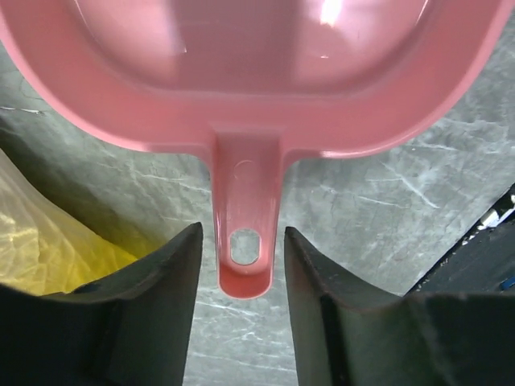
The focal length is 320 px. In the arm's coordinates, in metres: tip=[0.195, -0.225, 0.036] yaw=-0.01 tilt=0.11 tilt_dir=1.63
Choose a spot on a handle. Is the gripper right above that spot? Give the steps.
Handle: pixel (247, 166)
Spot straight below the gripper: (246, 190)
Error right in the image ≈ 0.003 m
Error up in the image ≈ 0.044 m
Image right, in the arm's axes = (cos(yaw), sin(yaw)) = (cos(-0.01), sin(-0.01)) = (1.000, -0.010)
Image up, in the arm's axes = (-sin(yaw), cos(yaw)) = (0.010, 1.000)
Move = error right × image right + error up × image up = 0.003 × (1.000, -0.010) + 0.044 × (0.010, 1.000) = (0.003, 0.044) m
Goal = tip + move = (0.195, -0.225) + (0.003, 0.044) = (0.198, -0.181) m
Distance to move = √(0.003² + 0.044²) = 0.044 m
Lined up (within 0.02 m)? 0.044 ≥ 0.02, so no
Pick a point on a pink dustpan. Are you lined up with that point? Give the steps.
Pink dustpan: pixel (251, 86)
Spot straight below the gripper: (246, 190)
Error right in the image ≈ 0.003 m
Error up in the image ≈ 0.060 m
Image right, in the arm's axes = (cos(yaw), sin(yaw)) = (cos(-0.01), sin(-0.01)) = (1.000, -0.010)
Image up, in the arm's axes = (-sin(yaw), cos(yaw)) = (0.010, 1.000)
Move = error right × image right + error up × image up = 0.003 × (1.000, -0.010) + 0.060 × (0.010, 1.000) = (0.004, 0.060) m
Goal = tip + move = (0.195, -0.225) + (0.004, 0.060) = (0.199, -0.165) m
Distance to move = √(0.004² + 0.060²) = 0.060 m
Lined up (within 0.02 m)? 0.060 ≥ 0.02, so no
